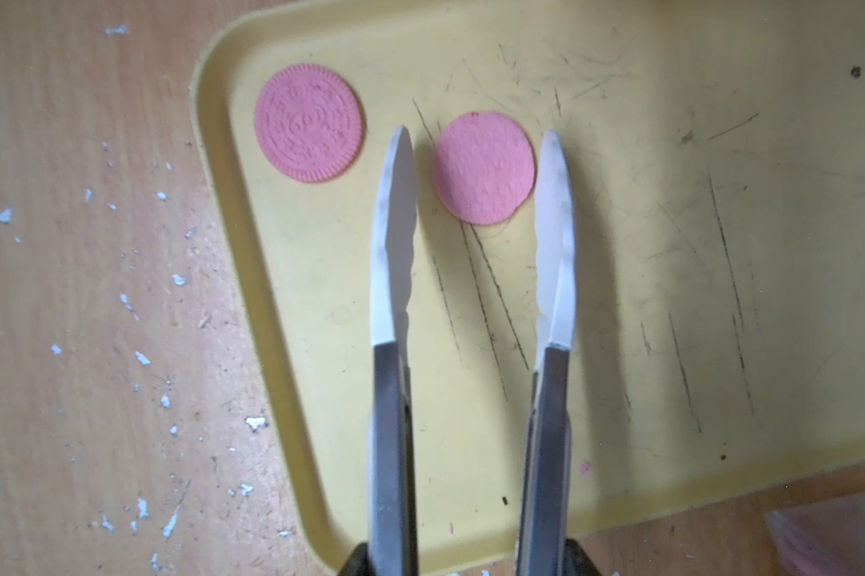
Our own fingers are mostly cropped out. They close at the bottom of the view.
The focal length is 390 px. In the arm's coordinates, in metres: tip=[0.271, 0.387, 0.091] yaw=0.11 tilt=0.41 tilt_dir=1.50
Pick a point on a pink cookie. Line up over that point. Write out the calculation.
Pink cookie: at (482, 170)
Going straight down, the gripper lands at: (445, 448)
Gap right in the image ≈ 0.015 m
Gap up in the image ≈ 0.112 m
Image right, in the arm's axes = (cos(yaw), sin(yaw)) = (cos(0.11), sin(0.11)) = (0.994, 0.110)
Image up, in the arm's axes = (-sin(yaw), cos(yaw)) = (-0.110, 0.994)
Move = gap right · image right + gap up · image up = 0.015 · (0.994, 0.110) + 0.112 · (-0.110, 0.994) = (0.003, 0.113) m
Target = tip + move = (0.271, 0.387) + (0.003, 0.113) = (0.274, 0.500) m
Length of the move = √(0.003² + 0.113²) = 0.113 m
Lined up already (within 0.02 m)? 0.113 ≥ 0.02, so no
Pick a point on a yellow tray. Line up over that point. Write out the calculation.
Yellow tray: at (778, 345)
Going straight down, the gripper lands at: (445, 448)
Gap right in the image ≈ 0.154 m
Gap up in the image ≈ 0.043 m
Image right, in the arm's axes = (cos(yaw), sin(yaw)) = (cos(0.11), sin(0.11)) = (0.994, 0.110)
Image up, in the arm's axes = (-sin(yaw), cos(yaw)) = (-0.110, 0.994)
Move = gap right · image right + gap up · image up = 0.154 · (0.994, 0.110) + 0.043 · (-0.110, 0.994) = (0.148, 0.060) m
Target = tip + move = (0.271, 0.387) + (0.148, 0.060) = (0.419, 0.447) m
Length of the move = √(0.148² + 0.060²) = 0.160 m
Lined up already (within 0.02 m)? 0.160 ≥ 0.02, so no
